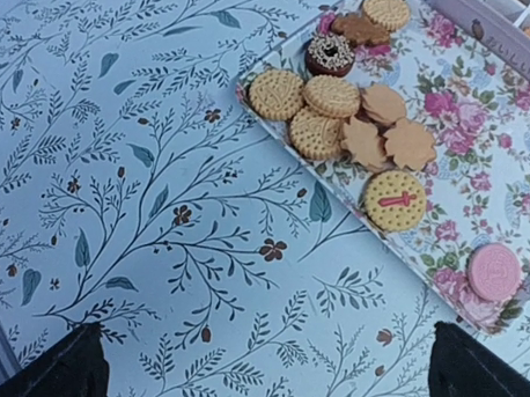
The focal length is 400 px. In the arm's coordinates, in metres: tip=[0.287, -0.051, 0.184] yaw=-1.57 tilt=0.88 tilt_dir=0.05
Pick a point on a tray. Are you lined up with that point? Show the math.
Tray: at (478, 145)
Spot straight below the gripper: (284, 334)
Error right in the image ≈ 0.168 m
Error up in the image ≈ 0.140 m
Image right, in the arm's axes = (cos(yaw), sin(yaw)) = (cos(-1.57), sin(-1.57)) = (0.001, -1.000)
Image up, in the arm's axes = (-sin(yaw), cos(yaw)) = (1.000, 0.001)
Move = error right · image right + error up · image up = 0.168 · (0.001, -1.000) + 0.140 · (1.000, 0.001) = (0.140, -0.168) m
Target = tip + move = (0.287, -0.051) + (0.140, -0.168) = (0.427, -0.219) m
Distance to move = √(0.140² + (-0.168)²) = 0.219 m
Lined up (within 0.02 m)? 0.219 ≥ 0.02, so no
